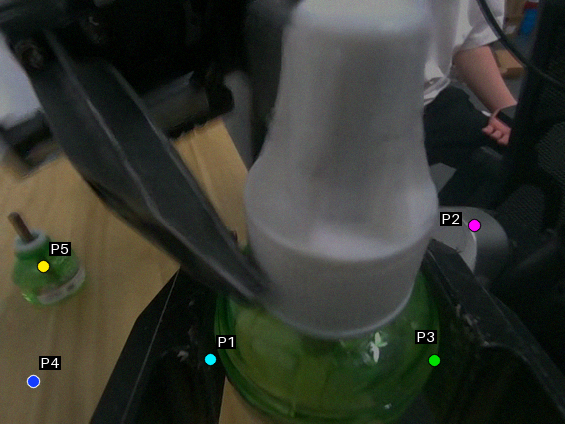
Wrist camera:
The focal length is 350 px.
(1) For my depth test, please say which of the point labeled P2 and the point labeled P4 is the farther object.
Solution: the point labeled P2
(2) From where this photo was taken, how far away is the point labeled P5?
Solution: 24.8 cm
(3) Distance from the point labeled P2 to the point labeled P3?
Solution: 26.6 cm
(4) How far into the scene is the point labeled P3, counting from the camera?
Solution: 6.5 cm
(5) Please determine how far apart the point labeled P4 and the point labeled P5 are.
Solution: 7.6 cm
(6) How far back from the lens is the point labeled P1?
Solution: 6.5 cm
